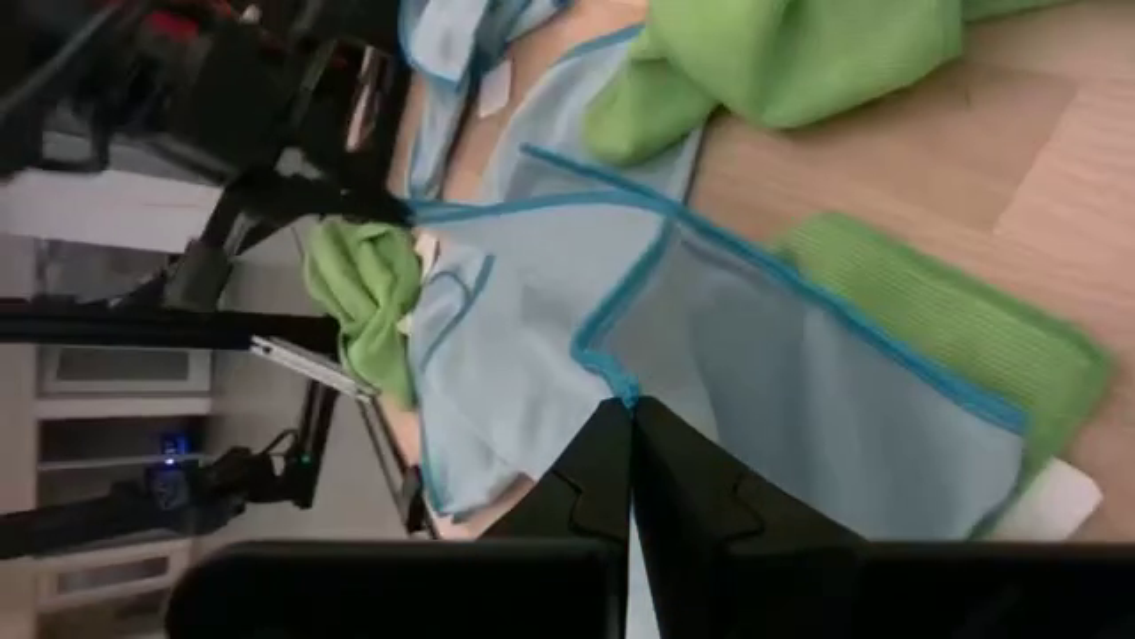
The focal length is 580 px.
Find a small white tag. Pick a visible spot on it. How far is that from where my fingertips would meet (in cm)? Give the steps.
Where the fingertips would meet: at (625, 421), depth ≈ 10.9 cm
Small white tag: at (499, 78), depth ≈ 44.0 cm
Ahead = object depth − fingertip depth = 44.0 − 10.9 = 33.1 cm
Right of the fingertips ≈ -6.5 cm
Down from the fingertips ≈ -20.7 cm
Total distance = √(ahead² + right² + down²) = √(33.1² + (-6.5)² + (-20.7)²) = 39.6 cm
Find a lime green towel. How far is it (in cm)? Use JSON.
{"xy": [790, 61], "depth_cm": 21.2}
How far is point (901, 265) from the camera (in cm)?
19.9
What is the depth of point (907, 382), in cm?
19.2
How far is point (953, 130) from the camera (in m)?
0.191
